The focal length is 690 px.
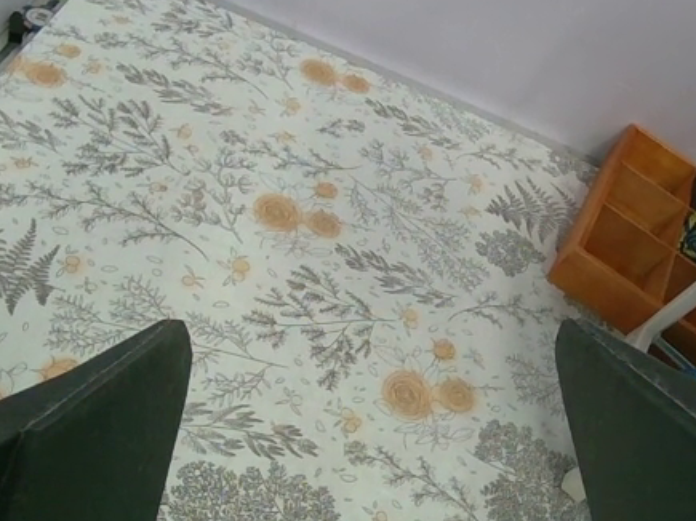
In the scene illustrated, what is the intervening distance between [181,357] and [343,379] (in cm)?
35.9

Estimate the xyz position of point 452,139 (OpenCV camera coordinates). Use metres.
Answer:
(0.109, -0.126, 0.707)

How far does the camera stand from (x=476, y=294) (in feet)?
1.926

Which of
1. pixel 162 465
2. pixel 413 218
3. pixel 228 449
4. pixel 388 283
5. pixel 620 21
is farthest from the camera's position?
pixel 620 21

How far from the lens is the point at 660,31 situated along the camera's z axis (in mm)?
673

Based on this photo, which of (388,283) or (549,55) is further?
(549,55)

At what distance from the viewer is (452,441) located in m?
0.494

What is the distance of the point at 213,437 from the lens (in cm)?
44.0

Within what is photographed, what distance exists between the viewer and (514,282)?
0.612 meters

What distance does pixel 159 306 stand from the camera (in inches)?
18.95

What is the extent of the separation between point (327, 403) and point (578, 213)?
36.9 cm

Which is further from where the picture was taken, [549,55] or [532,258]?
[549,55]

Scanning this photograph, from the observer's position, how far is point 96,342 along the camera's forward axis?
1.481 feet

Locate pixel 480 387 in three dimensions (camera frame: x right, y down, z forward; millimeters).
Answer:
(103, 98, 530)

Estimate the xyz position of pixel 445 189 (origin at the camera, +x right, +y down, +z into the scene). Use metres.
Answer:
(0.095, -0.069, 0.657)

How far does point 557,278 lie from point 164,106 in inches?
14.95

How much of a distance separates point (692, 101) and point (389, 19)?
343mm

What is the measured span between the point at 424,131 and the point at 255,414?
0.363 m

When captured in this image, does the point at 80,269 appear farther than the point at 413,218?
No

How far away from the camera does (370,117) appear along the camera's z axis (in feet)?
2.244

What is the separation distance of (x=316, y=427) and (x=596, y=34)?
1.630ft

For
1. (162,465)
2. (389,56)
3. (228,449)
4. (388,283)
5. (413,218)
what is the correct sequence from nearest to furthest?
1. (162,465)
2. (228,449)
3. (388,283)
4. (413,218)
5. (389,56)

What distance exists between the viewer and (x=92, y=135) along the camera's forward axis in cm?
55.2
